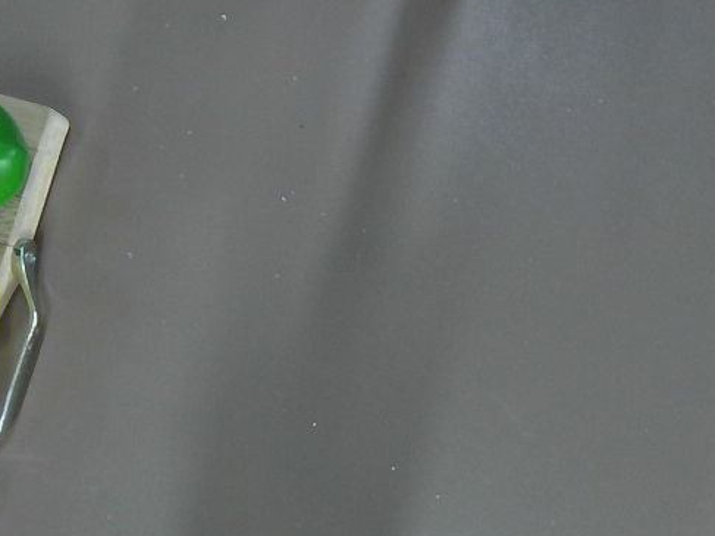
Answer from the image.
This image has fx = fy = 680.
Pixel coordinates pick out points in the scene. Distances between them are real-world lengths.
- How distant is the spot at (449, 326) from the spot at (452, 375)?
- 2.1cm
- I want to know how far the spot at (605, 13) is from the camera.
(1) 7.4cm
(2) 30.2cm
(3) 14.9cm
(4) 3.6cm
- (2) 30.2cm
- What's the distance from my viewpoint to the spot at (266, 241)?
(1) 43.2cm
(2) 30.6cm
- (2) 30.6cm
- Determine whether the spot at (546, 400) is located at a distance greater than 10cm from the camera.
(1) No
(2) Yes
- (2) Yes
